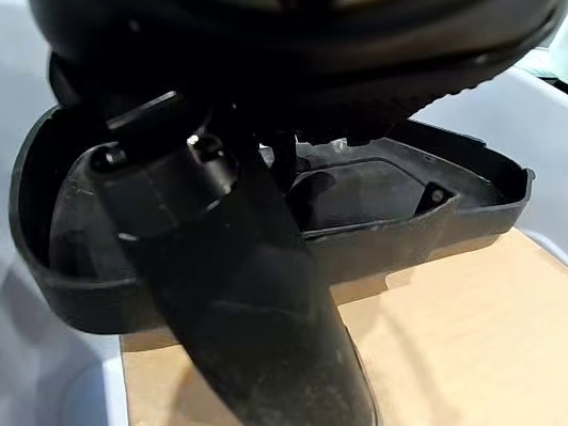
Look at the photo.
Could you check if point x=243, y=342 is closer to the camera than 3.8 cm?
no
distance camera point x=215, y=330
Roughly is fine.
7 cm or so.
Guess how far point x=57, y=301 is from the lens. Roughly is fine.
Point x=57, y=301 sits about 9 cm away.
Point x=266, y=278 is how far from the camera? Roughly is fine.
About 7 cm.
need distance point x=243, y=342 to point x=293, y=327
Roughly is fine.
They're about 1 cm apart.
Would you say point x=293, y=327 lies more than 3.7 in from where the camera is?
no
